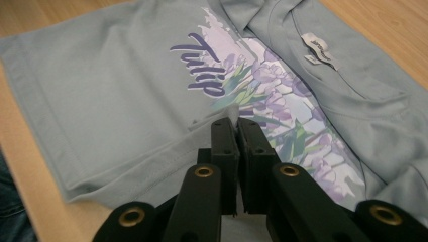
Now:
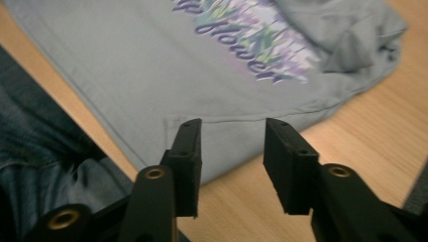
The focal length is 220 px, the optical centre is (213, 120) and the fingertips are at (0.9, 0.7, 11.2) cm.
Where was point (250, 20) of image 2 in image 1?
[281, 114]
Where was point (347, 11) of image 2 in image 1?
[410, 128]
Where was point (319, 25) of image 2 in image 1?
[368, 136]
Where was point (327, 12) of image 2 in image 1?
[380, 119]
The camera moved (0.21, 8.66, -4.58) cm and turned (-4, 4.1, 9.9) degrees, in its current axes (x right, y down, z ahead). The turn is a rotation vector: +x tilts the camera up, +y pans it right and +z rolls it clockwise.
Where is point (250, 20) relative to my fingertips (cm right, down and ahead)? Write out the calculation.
Match in image 1: (281, 114)
Lens distortion: small
Corrected for the turn = (281, 114) rotated by (4, -4.1, -9.9) degrees = (261, 89)
Disparity in y = 89 - 20 = 69 px
Pixels from centre = 89 - 120 = -31 px
Depth = (focal length * move down - pixels from centre * move ahead) / disparity = (220 * 8.66 - (-31) * (-4.58)) / 69 = (1905.2 - 141.98) / 69 = 1763.22 / 69 = 25.6 cm
Right of the camera = (x - centre x) * depth / focal length = (250 - 213) * 25.6 / 220 = 4.3 cm
Down from the camera = (y - centre y) * depth / focal length = (20 - 120) * 25.6 / 220 = -11.6 cm
Offset = (right, down, depth) - fingertips = (4.3, -11.6, 25.6) - (0.9, 0.7, 11.2) = (3.4, -12.3, 14.4) cm
If I closed now, would that point be between the fingertips? no
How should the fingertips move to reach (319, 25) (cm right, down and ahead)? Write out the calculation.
Match in image 1: (368, 136)
Lens distortion: small
Corrected for the turn = (368, 136) rotated by (4, -4.1, -9.9) degrees = (345, 96)
Disparity in y = 96 - 25 = 71 px
Pixels from centre = 96 - 120 = -24 px
Depth = (focal length * move down - pixels from centre * move ahead) / disparity = (220 * 8.66 - (-24) * (-4.58)) / 71 = (1905.2 - 109.92) / 71 = 1795.28 / 71 = 25.3 cm
Right of the camera = (x - centre x) * depth / focal length = (319 - 213) * 25.3 / 220 = 12.2 cm
Down from the camera = (y - centre y) * depth / focal length = (25 - 120) * 25.3 / 220 = -10.9 cm
Offset = (right, down, depth) - fingertips = (12.2, -10.9, 25.3) - (0.9, 0.7, 11.2) = (11.3, -11.6, 14.1) cm
If I closed now, would that point be between the fingertips? no
